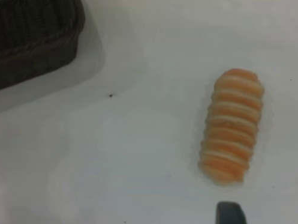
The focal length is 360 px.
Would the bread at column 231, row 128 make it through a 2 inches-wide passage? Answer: No.
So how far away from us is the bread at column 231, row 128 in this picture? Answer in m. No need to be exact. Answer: 0.42 meters.
